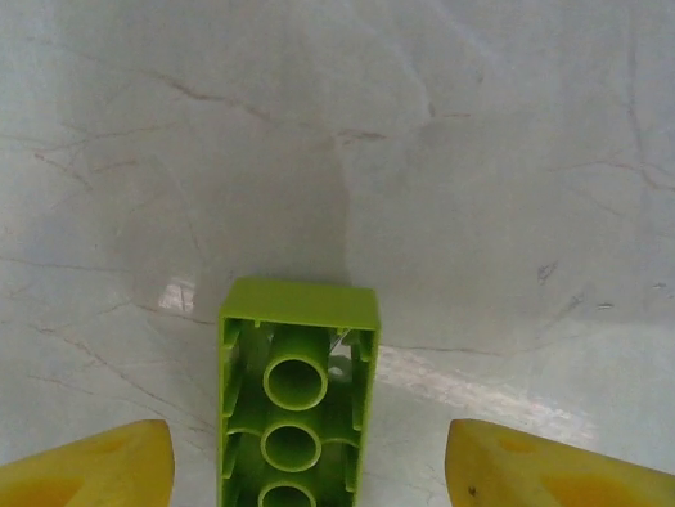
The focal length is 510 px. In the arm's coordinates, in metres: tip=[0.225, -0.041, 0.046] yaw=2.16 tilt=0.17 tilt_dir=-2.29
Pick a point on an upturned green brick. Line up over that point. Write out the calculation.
Upturned green brick: pixel (295, 443)
Going straight down, the gripper lands at: (310, 406)
Error right in the image ≈ -0.004 m
Error up in the image ≈ -0.013 m
Image right, in the arm's axes = (cos(yaw), sin(yaw)) = (cos(2.16), sin(2.16)) = (-0.556, 0.831)
Image up, in the arm's axes = (-sin(yaw), cos(yaw)) = (-0.831, -0.556)
Move = error right × image right + error up × image up = -0.004 × (-0.556, 0.831) + (-0.013) × (-0.831, -0.556) = (0.013, 0.004) m
Goal = tip + move = (0.225, -0.041) + (0.013, 0.004) = (0.238, -0.037) m
Distance to move = √(0.013² + 0.004²) = 0.014 m
Already lined up (within 0.02 m)? 0.014 < 0.02, so yes
